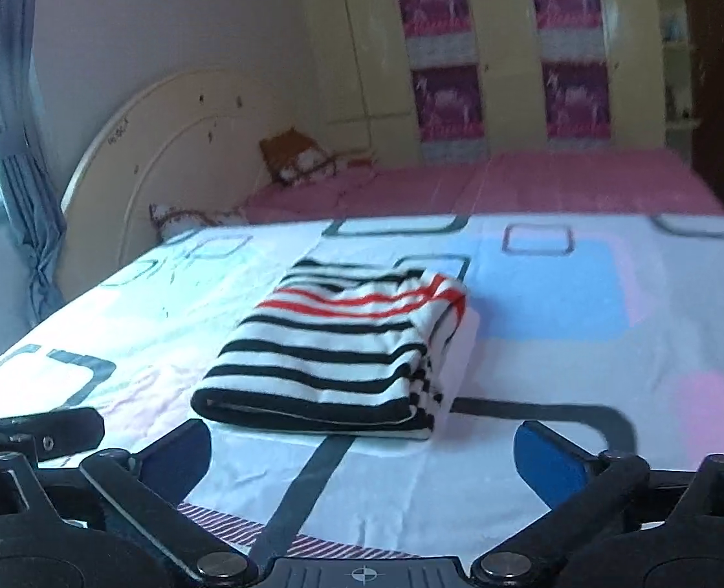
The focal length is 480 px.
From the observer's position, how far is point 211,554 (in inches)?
2.28

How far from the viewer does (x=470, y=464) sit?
1.078ft

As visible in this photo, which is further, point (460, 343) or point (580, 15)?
point (580, 15)

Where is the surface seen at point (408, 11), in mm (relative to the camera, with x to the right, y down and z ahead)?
(251, -1552, 2328)

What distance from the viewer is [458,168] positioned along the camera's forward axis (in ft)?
6.843

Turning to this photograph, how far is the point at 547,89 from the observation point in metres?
2.343

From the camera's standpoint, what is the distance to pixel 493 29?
7.420 ft

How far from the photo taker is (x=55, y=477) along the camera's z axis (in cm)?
7.3

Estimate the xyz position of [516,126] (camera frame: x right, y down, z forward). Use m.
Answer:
(0.858, -0.939, 2.492)

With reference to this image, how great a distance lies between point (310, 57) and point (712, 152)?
2.673 meters

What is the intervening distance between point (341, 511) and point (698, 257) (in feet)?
1.851

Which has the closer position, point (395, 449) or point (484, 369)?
point (395, 449)

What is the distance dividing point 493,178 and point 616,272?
1283mm

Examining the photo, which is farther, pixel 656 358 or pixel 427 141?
pixel 427 141

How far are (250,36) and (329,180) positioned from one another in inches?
31.77

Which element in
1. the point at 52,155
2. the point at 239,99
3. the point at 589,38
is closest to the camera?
the point at 52,155

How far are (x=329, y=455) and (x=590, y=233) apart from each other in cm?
51.6

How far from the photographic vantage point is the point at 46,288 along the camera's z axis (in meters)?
1.038

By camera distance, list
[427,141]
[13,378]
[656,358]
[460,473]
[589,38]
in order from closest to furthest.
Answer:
[460,473] → [656,358] → [13,378] → [589,38] → [427,141]

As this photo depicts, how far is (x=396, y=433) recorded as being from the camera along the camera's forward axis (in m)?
0.357

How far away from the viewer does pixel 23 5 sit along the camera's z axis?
0.851 metres

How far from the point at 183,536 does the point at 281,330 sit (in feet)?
1.274

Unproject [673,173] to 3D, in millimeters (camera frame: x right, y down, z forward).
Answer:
(1202, -478, 1549)
